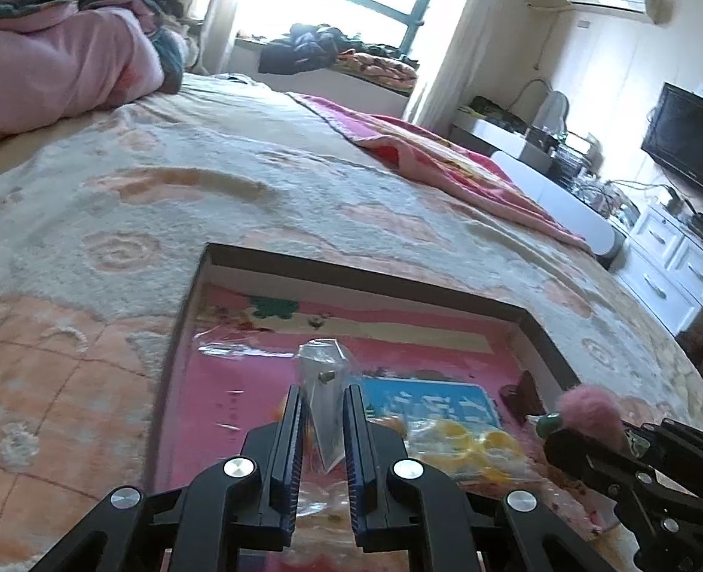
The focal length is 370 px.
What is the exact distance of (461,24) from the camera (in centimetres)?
216.0

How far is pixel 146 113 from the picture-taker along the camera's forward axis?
550 mm

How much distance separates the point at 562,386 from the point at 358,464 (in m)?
0.274

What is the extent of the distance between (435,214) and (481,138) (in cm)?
225.0

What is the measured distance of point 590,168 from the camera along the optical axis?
1934mm

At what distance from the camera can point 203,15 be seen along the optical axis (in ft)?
5.758

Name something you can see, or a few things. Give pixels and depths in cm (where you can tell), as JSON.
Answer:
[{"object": "small clear plastic bag", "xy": [321, 368]}, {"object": "shallow dark-rimmed tray", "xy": [360, 279], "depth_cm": 28.5}, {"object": "pom-pom", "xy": [593, 407], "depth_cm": 12.8}]

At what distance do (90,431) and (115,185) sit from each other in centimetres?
30.0

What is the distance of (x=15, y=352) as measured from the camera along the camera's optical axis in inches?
5.72

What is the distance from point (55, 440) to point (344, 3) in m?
3.427

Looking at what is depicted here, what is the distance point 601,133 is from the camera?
187.3cm

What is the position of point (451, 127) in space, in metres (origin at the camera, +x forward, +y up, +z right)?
(2.770, 1.303, 0.831)

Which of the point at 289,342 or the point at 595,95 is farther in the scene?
the point at 595,95

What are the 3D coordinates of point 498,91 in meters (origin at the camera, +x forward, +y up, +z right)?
(2.640, 1.654, 1.262)

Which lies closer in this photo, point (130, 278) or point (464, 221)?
point (130, 278)

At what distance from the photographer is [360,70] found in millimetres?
2415

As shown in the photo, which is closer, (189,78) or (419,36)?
(189,78)

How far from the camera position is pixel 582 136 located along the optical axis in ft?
6.621
